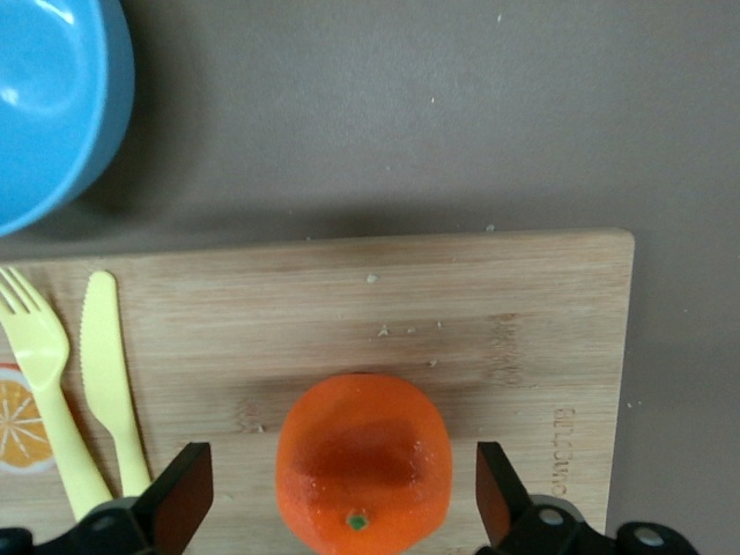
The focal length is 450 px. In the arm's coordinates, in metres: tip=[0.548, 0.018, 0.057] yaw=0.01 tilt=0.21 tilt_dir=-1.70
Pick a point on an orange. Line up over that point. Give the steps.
Orange: at (363, 468)
Going straight down, the gripper lands at: (345, 451)
Gap right in the image ~ 0.006 m
Gap up in the image ~ -0.004 m
Image right, in the arm's axes = (cos(yaw), sin(yaw)) = (cos(0.01), sin(0.01)) = (1.000, 0.010)
Image up, in the arm's axes = (-sin(yaw), cos(yaw)) = (-0.010, 1.000)
Move = gap right * image right + gap up * image up = 0.006 * (1.000, 0.010) + (-0.004) * (-0.010, 1.000) = (0.006, -0.004) m
Goal = tip + move = (0.548, 0.018) + (0.006, -0.004) = (0.554, 0.014) m
Distance to move = sqrt(0.006**2 + (-0.004)**2) = 0.007 m
Lined up before the move (within 0.02 m)? 0.007 < 0.02, so yes
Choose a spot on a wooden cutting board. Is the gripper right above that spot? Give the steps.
Wooden cutting board: at (504, 324)
Going straight down, the gripper lands at: (345, 451)
Gap right in the image ~ 0.068 m
Gap up in the image ~ 0.028 m
Image right, in the arm's axes = (cos(yaw), sin(yaw)) = (cos(0.01), sin(0.01)) = (1.000, 0.010)
Image up, in the arm's axes = (-sin(yaw), cos(yaw)) = (-0.010, 1.000)
Move = gap right * image right + gap up * image up = 0.068 * (1.000, 0.010) + 0.028 * (-0.010, 1.000) = (0.068, 0.029) m
Goal = tip + move = (0.548, 0.018) + (0.068, 0.029) = (0.616, 0.047) m
Distance to move = sqrt(0.068**2 + 0.029**2) = 0.074 m
Lined up (within 0.02 m)? 0.074 >= 0.02, so no
